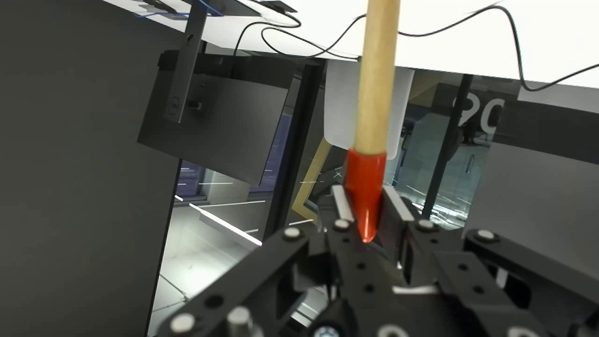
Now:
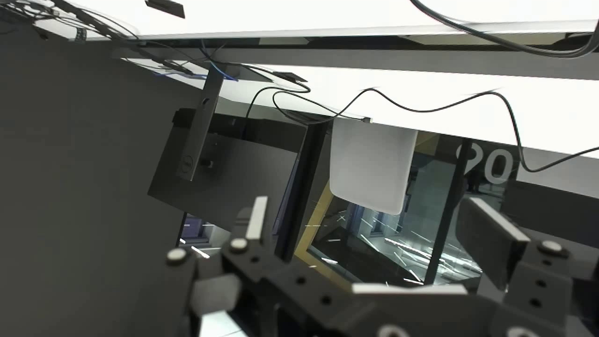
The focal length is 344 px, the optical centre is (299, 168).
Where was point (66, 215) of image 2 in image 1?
[56, 167]
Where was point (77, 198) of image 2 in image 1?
[66, 150]
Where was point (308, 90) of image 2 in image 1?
[298, 23]
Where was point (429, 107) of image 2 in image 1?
[428, 30]
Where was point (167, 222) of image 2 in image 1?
[161, 175]
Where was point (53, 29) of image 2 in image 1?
out of view
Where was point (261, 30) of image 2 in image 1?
out of view
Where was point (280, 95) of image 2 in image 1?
[269, 32]
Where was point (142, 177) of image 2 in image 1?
[132, 129]
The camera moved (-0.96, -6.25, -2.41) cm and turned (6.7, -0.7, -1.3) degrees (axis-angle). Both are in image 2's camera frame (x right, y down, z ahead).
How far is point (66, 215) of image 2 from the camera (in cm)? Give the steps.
Match in image 1: (56, 167)
Lens distortion: small
Without the rotation = (56, 167) rotated by (-6.7, 0.7, 1.3) degrees = (61, 202)
Shift in y = 202 - 215 = -13 px
Pixels from centre = 202 - 168 = 34 px
Depth = (focal length * move down - pixels from centre * move ahead) / shift = (344 * (-6.25) - 34 * (-2.41)) / (-13) = (-2150 - (-81.94)) / (-13) = -2068.06 / (-13) = 159.1 cm
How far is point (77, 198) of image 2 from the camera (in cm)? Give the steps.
Match in image 1: (66, 150)
Lens distortion: small
Without the rotation = (66, 150) rotated by (-6.7, 0.7, 1.3) degrees = (72, 185)
Shift in y = 185 - 198 = -13 px
Pixels from centre = 185 - 168 = 17 px
Depth = (focal length * move down - pixels from centre * move ahead) / shift = (344 * (-6.25) - 17 * (-2.41)) / (-13) = (-2150 - (-40.97)) / (-13) = -2109.03 / (-13) = 162.2 cm
